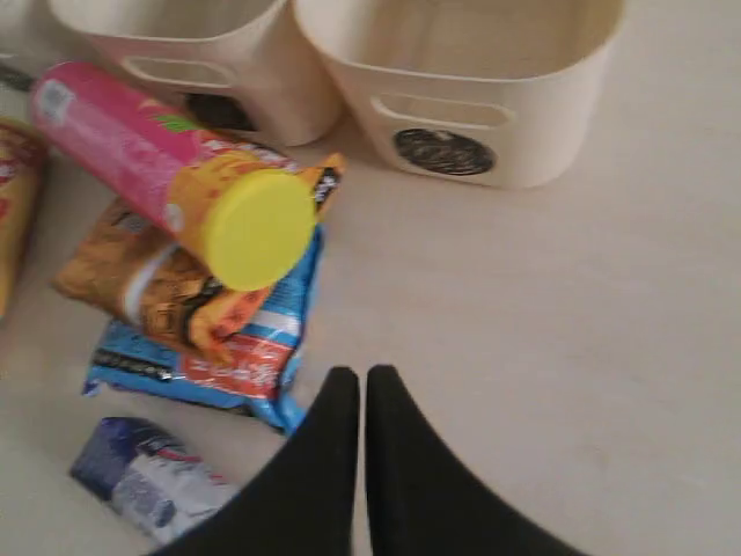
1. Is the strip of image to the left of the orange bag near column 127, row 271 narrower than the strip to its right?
yes
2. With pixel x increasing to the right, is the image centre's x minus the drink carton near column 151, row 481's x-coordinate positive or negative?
positive
